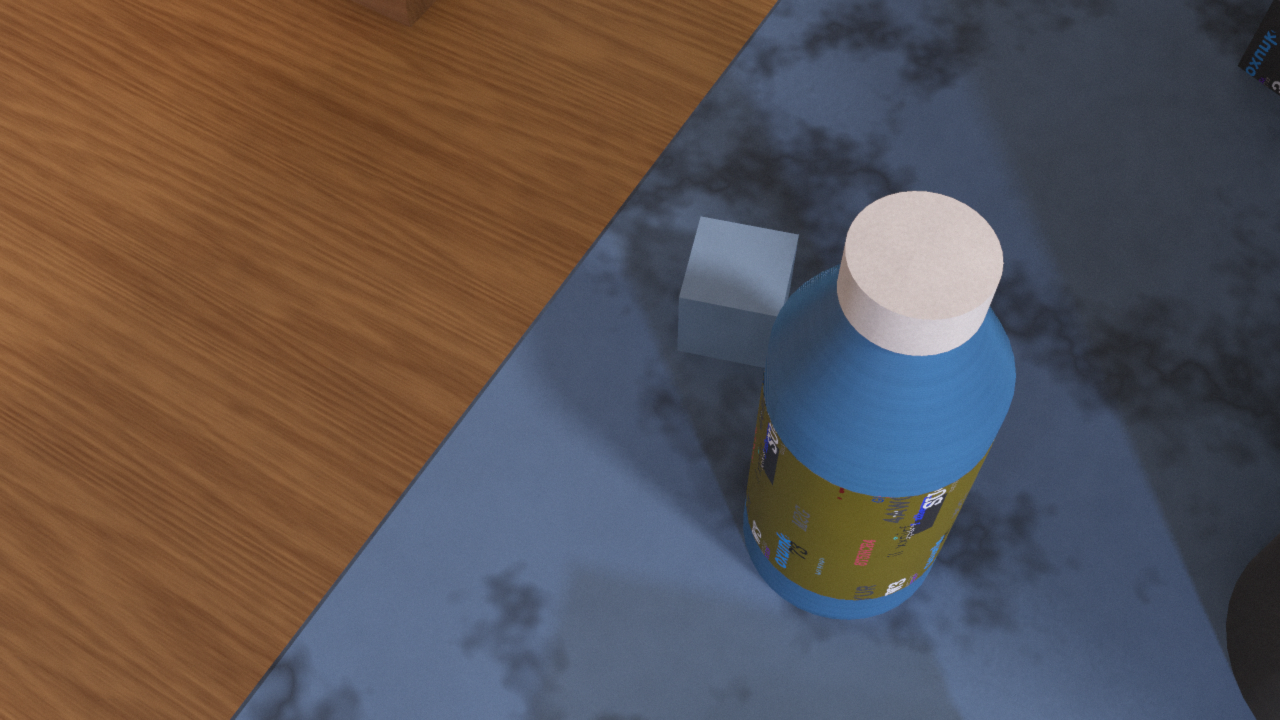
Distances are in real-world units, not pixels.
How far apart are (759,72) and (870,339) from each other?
0.707 feet

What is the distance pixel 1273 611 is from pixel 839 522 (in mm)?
113

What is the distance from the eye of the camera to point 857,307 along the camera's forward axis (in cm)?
25.2

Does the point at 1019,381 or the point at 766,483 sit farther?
the point at 1019,381

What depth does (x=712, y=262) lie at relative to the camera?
37.4 cm

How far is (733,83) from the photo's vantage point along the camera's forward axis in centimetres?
44.6

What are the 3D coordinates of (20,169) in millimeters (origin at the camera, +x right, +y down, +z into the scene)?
(-638, -196, 1350)

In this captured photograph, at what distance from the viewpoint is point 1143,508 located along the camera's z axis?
365 millimetres

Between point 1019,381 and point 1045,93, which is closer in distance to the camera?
point 1019,381

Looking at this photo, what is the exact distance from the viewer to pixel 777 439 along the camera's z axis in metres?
0.292

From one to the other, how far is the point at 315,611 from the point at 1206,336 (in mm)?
271

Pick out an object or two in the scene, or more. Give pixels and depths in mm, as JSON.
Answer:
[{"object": "block", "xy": [734, 290], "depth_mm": 369}]

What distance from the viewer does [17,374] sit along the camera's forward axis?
4.022ft

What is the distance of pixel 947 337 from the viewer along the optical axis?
0.250 metres

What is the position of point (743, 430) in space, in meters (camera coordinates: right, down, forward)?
(0.030, 0.020, 0.379)

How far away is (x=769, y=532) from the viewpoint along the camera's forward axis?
0.330m

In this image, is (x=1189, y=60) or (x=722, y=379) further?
(x=1189, y=60)
